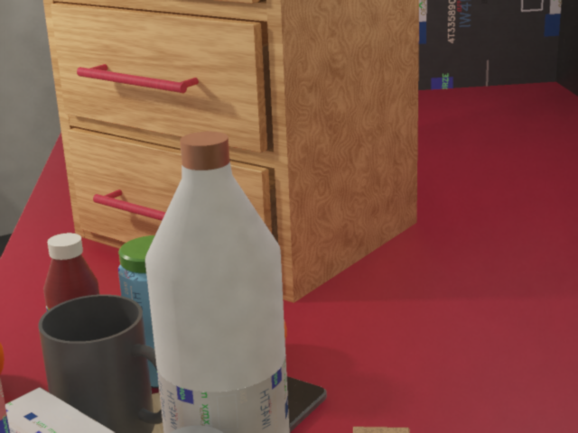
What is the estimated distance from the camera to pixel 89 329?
84.1cm

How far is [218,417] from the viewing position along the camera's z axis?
0.605 metres

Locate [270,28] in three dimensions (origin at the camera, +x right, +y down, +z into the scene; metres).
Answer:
(-0.019, -0.189, 0.939)

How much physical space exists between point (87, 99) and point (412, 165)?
1.369 ft

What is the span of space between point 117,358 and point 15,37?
8.070 feet

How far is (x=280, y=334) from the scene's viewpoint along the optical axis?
61.6cm

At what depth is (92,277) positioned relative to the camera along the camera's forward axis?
86.4 cm

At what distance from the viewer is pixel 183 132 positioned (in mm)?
1046

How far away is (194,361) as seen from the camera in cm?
59.1

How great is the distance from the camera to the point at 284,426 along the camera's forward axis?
0.640 metres

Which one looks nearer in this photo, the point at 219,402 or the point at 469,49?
the point at 219,402

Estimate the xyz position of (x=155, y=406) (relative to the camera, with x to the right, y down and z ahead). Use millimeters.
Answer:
(-123, 176, 863)

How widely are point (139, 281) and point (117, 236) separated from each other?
13.69 inches

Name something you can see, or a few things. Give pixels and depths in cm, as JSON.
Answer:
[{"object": "mug", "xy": [100, 364], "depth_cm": 76.2}]

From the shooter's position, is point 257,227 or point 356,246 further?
point 356,246

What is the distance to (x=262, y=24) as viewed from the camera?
1285 millimetres

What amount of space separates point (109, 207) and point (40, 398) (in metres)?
0.452

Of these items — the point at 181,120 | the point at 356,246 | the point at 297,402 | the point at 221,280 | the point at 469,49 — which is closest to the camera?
the point at 221,280
